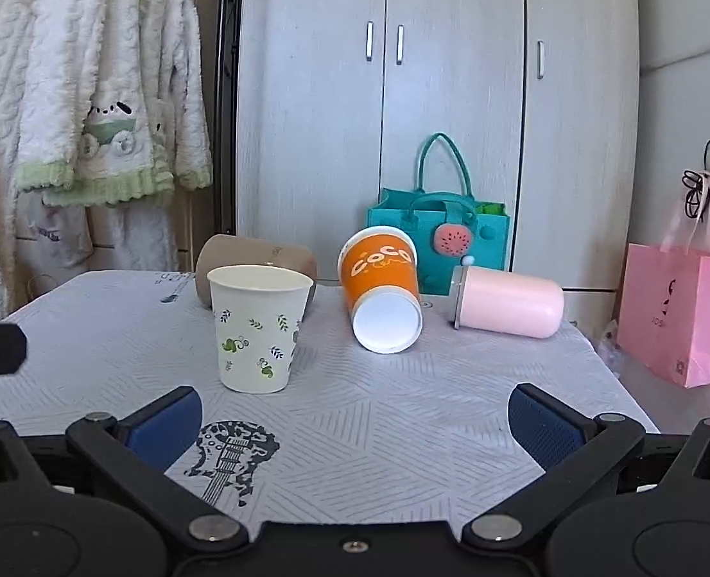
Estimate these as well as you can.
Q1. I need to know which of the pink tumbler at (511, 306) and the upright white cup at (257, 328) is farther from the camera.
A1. The pink tumbler

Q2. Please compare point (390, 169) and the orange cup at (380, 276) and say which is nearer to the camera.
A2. The orange cup at (380, 276)

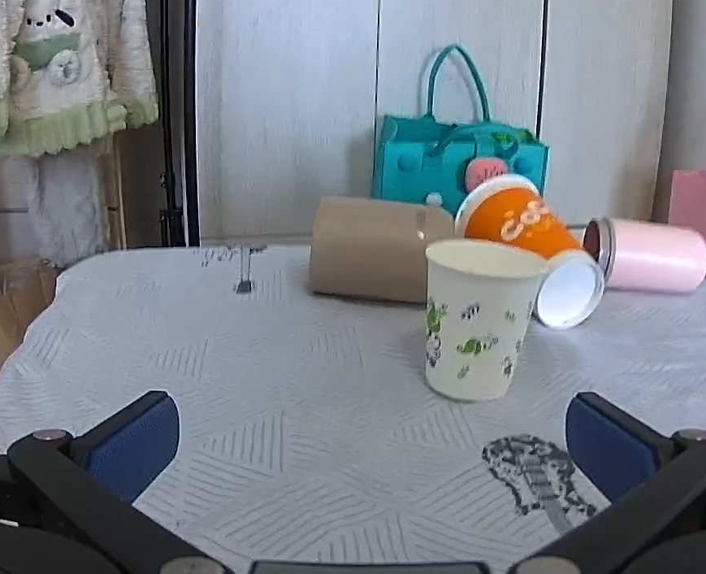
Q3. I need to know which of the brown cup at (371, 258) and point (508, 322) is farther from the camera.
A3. The brown cup at (371, 258)

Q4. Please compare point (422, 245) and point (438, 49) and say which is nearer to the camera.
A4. Point (422, 245)

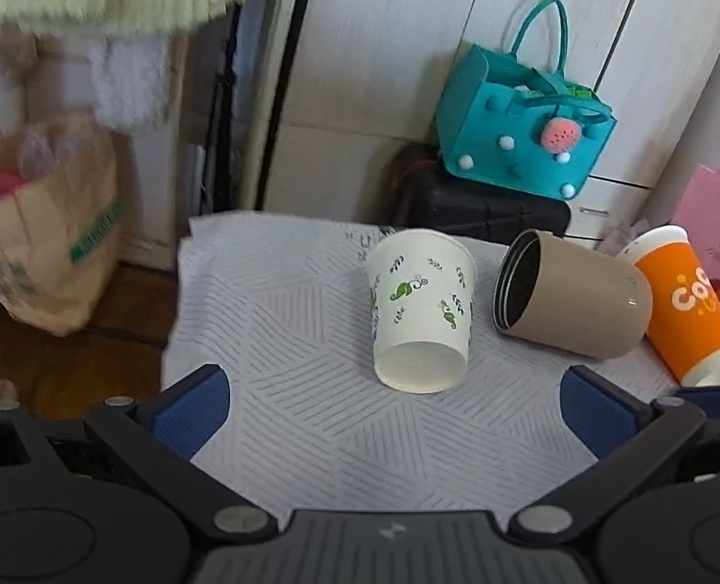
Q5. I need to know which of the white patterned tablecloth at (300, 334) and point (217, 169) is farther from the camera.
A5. Point (217, 169)

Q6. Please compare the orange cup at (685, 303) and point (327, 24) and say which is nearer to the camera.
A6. The orange cup at (685, 303)

